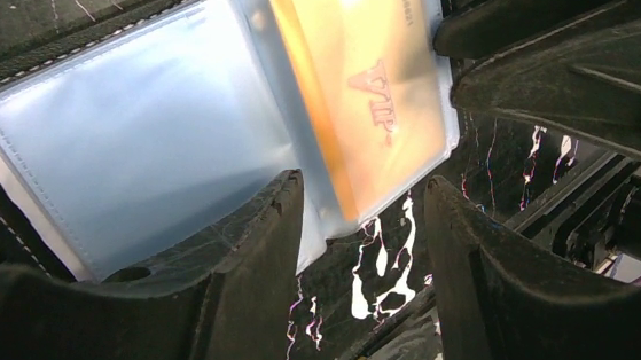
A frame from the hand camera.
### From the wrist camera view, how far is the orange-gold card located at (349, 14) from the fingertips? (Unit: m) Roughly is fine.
Roughly 0.05 metres.

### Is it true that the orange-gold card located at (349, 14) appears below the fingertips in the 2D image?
No.

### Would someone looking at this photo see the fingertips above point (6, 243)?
Yes.

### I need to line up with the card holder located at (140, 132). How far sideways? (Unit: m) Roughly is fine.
Left by 0.05 metres.

